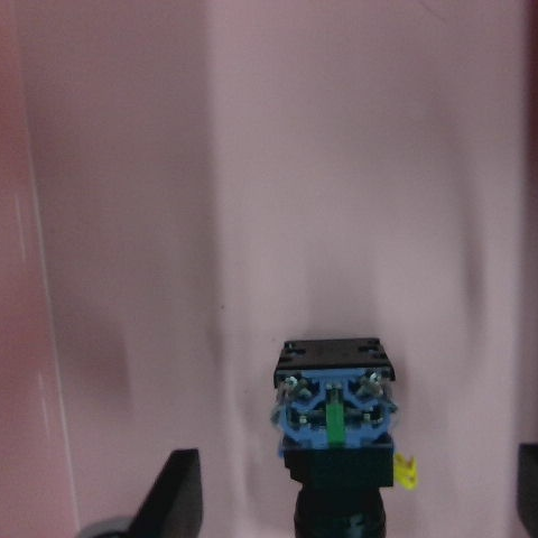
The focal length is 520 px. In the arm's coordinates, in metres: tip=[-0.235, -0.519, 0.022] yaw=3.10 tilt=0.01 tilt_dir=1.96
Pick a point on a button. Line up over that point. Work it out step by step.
Button: pixel (364, 493)
Spot straight below the gripper: (355, 458)
Offset right in the picture ≈ 0.002 m
Offset up in the picture ≈ -0.009 m
Picture right, in the arm's axes = (cos(yaw), sin(yaw)) = (cos(3.10), sin(3.10)) = (-0.999, 0.042)
Picture up, in the arm's axes = (-sin(yaw), cos(yaw)) = (-0.042, -0.999)
Move = offset right × picture right + offset up × picture up = 0.002 × (-0.999, 0.042) + (-0.009) × (-0.042, -0.999) = (-0.002, 0.009) m
Target = tip + move = (-0.235, -0.519) + (-0.002, 0.009) = (-0.237, -0.510) m
Distance to move = √((-0.002)² + 0.009²) = 0.009 m
Lined up before moving (within 0.02 m)? 0.009 < 0.02, so yes
